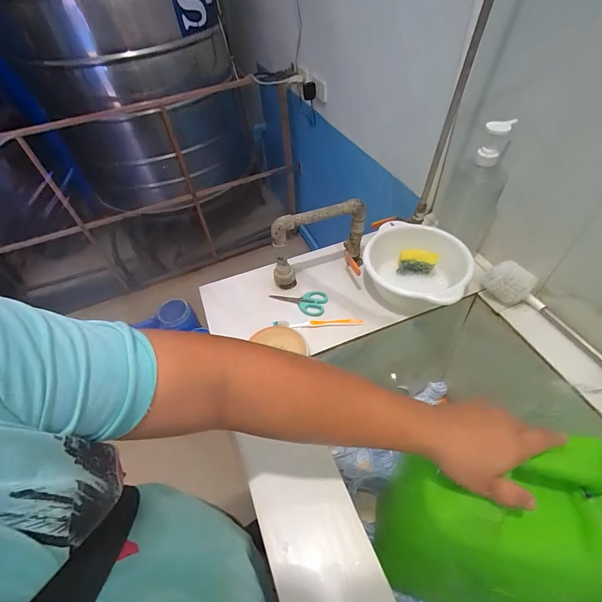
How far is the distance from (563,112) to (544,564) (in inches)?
25.83

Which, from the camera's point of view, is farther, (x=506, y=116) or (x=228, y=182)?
(x=228, y=182)

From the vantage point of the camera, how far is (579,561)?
0.35m

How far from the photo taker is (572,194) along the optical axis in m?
0.60

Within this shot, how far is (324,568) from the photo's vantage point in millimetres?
425

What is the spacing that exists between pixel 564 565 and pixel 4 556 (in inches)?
19.75

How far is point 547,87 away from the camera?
531 millimetres

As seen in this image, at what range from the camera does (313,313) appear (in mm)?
660

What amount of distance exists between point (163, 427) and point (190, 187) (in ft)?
5.54

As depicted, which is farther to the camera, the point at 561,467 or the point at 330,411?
the point at 561,467

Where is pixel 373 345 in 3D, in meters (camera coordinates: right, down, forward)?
(0.154, 0.094, 0.691)

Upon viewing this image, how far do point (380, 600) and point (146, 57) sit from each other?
1791 millimetres

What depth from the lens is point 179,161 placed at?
1.62 metres

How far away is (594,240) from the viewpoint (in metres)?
0.52

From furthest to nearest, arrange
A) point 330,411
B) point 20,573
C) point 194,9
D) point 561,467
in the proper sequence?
point 194,9, point 561,467, point 330,411, point 20,573

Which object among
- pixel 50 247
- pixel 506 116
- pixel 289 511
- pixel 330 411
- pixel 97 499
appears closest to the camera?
pixel 97 499

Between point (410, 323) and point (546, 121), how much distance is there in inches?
16.48

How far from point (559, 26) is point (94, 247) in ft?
6.04

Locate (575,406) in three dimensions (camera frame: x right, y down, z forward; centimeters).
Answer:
(45.4, 17.5, 53.6)

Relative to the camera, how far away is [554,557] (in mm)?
360

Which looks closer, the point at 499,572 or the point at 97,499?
the point at 97,499

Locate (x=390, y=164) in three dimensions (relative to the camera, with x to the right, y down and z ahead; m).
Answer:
(0.470, -0.714, 1.696)

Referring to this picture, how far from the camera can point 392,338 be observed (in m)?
0.69
